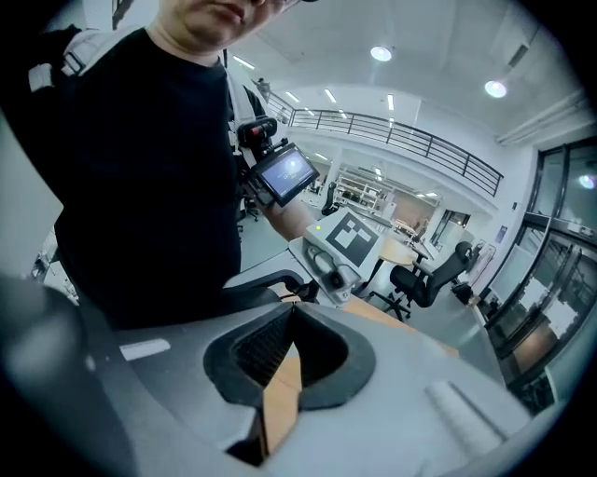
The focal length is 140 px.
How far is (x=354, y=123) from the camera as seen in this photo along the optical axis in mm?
3791

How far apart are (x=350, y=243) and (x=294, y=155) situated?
221mm

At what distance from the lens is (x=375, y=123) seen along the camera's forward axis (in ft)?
11.255

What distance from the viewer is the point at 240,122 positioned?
21.3cm

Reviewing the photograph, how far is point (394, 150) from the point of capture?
10.510 feet

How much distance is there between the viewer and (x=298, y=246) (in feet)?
0.610

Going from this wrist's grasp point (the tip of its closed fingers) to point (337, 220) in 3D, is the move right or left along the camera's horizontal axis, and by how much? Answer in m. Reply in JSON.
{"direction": "right", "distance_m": 0.064}

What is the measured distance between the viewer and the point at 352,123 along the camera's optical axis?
3806mm

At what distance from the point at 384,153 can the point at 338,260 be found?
4861 millimetres

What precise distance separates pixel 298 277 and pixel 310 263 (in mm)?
24

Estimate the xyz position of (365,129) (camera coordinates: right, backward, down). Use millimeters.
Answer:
(2246, -3699, -3368)

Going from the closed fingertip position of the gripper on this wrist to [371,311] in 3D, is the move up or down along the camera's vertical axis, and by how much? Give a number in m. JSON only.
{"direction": "down", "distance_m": 0.321}

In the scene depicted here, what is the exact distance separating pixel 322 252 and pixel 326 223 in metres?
0.039

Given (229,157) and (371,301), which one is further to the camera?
(371,301)

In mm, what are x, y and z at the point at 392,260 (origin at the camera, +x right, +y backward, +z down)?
(897, -1155, 252)

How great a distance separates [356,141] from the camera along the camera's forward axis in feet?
12.351

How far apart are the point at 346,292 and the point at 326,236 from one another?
0.259 feet

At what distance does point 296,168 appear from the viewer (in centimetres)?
27.9

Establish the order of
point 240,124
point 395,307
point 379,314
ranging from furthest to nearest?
point 395,307 > point 379,314 > point 240,124

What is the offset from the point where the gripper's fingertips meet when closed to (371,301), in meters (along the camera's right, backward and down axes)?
(1.134, -1.726, 0.961)

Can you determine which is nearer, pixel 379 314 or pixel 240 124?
pixel 240 124

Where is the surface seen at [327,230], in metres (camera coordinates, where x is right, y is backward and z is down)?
(0.042, -0.183, -0.004)

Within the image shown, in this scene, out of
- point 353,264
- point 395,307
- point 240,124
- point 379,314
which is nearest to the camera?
point 353,264

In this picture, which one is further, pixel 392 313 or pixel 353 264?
pixel 392 313

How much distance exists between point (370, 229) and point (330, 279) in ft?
0.307

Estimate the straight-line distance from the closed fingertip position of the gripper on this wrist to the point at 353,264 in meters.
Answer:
0.103

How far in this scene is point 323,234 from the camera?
0.591ft
